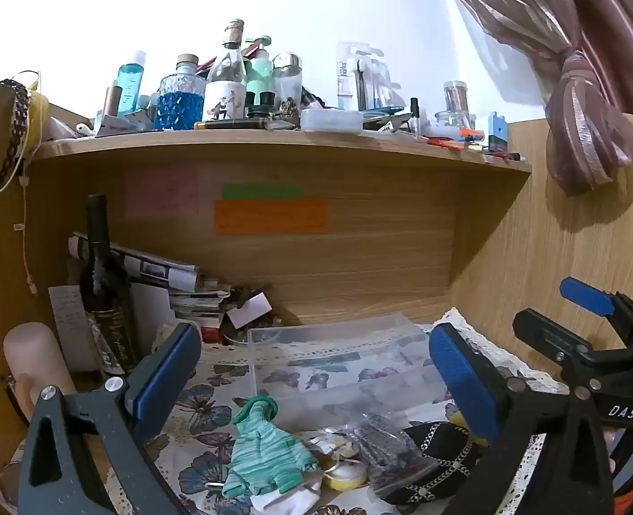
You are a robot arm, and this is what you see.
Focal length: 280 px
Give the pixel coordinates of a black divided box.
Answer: can't see any black divided box
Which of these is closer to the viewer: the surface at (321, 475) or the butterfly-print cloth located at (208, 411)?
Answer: the surface at (321, 475)
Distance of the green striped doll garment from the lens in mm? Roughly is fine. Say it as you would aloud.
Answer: one hundred eighty-eight millimetres
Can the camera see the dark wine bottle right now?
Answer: yes
